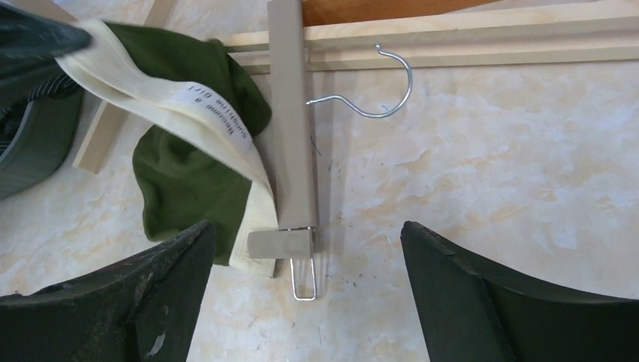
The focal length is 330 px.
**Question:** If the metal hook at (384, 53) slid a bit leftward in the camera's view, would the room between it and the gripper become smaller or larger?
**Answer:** smaller

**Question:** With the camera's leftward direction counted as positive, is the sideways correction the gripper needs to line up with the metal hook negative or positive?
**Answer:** negative

